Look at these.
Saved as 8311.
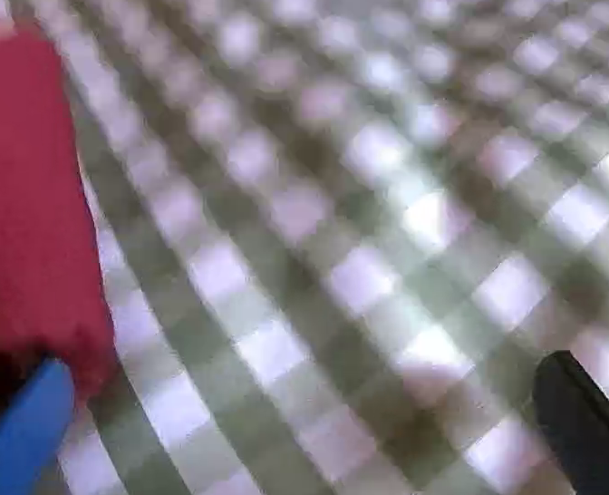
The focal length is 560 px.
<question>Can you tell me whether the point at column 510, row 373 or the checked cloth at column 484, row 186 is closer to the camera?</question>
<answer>point at column 510, row 373</answer>
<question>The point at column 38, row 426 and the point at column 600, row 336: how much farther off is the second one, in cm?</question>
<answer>2.6</answer>
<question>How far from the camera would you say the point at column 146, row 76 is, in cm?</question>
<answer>21.7</answer>
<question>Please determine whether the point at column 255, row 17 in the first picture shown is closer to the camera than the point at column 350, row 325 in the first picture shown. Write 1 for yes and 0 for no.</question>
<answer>0</answer>
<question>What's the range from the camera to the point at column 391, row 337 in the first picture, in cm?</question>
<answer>13.8</answer>
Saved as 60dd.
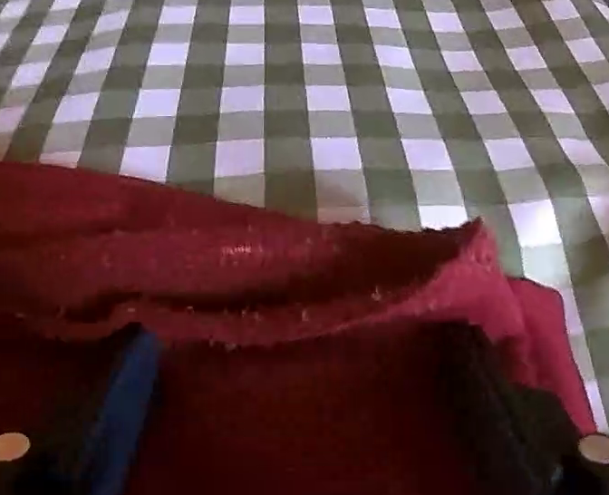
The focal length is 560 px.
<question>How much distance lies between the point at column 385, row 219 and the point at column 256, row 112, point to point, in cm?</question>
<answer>5.7</answer>
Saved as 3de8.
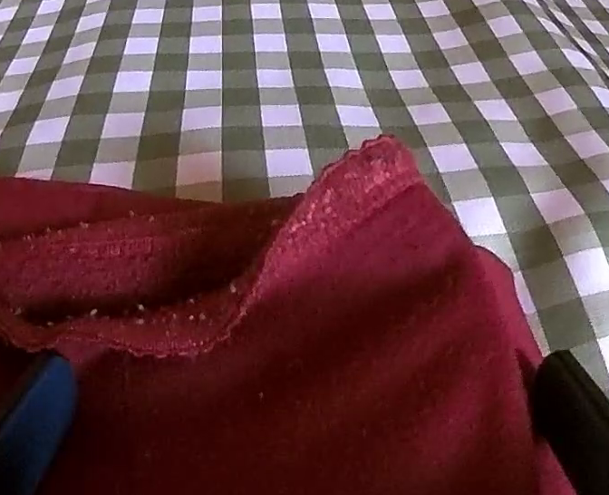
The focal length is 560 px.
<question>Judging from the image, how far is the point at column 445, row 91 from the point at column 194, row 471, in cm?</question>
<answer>17.5</answer>
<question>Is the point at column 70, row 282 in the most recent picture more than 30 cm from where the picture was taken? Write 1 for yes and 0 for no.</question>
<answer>0</answer>
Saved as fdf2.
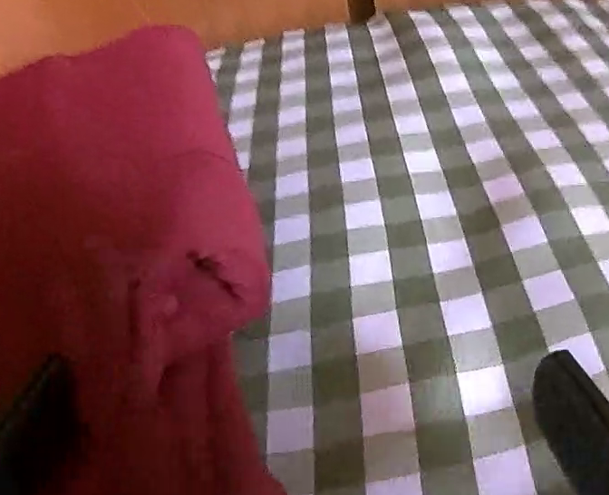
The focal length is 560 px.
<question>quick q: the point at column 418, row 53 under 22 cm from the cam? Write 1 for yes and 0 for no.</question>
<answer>0</answer>
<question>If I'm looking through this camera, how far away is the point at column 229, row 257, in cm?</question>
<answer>13.3</answer>
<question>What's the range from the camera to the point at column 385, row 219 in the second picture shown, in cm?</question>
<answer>15.1</answer>
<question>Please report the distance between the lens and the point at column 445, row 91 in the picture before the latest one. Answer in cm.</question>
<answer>21.2</answer>
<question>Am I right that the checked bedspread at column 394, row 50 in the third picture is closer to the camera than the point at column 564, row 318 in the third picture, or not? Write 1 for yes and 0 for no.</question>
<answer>0</answer>
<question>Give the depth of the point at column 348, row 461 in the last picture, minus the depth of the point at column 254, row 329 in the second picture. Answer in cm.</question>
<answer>2.4</answer>
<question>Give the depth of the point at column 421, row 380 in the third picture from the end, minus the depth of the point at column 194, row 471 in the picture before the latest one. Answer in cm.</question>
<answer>2.3</answer>
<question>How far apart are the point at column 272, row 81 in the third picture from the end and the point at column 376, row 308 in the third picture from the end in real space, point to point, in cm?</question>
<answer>10.2</answer>
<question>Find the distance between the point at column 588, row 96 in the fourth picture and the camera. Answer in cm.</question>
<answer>25.5</answer>
